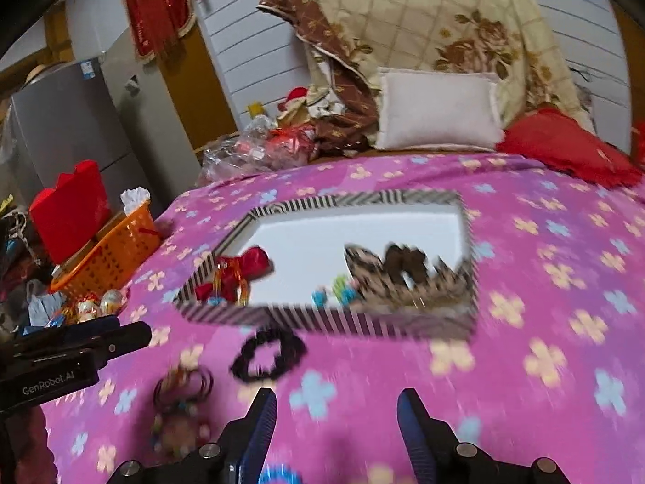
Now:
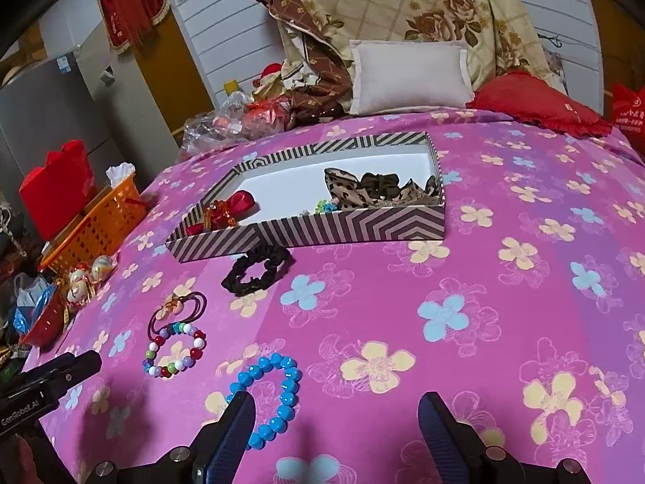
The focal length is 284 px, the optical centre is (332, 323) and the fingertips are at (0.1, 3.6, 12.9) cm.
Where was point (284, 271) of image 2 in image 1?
[295, 363]
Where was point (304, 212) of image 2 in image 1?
[321, 288]
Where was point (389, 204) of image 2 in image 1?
[413, 298]
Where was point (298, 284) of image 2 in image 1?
[309, 384]
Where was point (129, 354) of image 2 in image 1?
[134, 419]
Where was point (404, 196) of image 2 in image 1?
[430, 285]
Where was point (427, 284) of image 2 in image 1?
[444, 403]
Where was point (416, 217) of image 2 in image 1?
[441, 321]
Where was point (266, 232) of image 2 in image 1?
[278, 316]
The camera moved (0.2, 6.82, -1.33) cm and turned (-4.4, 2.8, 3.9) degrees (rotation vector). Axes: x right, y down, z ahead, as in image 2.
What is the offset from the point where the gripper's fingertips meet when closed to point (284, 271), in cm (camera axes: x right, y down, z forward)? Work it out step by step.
Same point in image 1: (295, 363)
Lens distortion: small
Corrected for the turn = (295, 363) rotated by (4.4, -2.8, -3.9) degrees = (283, 344)
Disparity in y = 344 - 271 = 73 px
Pixels from centre = 344 - 323 = 21 px
Depth = (focal length * move down - pixels from centre * move ahead) / disparity = (284 * 6.82 - 21 * (-1.33)) / 73 = (1936.88 - (-27.93)) / 73 = 1964.81 / 73 = 26.9 cm
Right of the camera ~ -4.7 cm
Down from the camera ~ -5.1 cm
From the fingertips = (right, down, depth) - fingertips = (-4.7, -5.1, 26.9) - (0.1, 3.6, 12.9) = (-4.8, -8.7, 14.0) cm
Would the fingertips close on that exact spot? no
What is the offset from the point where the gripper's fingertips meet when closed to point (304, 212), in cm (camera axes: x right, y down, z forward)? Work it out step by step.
Same point in image 1: (321, 288)
Lens distortion: too large to triangulate
Depth by eye ~ 29.8 cm
Right of the camera ~ -3.1 cm
Down from the camera ~ -12.4 cm
From the fingertips = (right, down, depth) - fingertips = (-3.1, -12.4, 29.8) - (0.1, 3.6, 12.9) = (-3.2, -16.0, 16.9) cm
Would the fingertips close on that exact spot? no
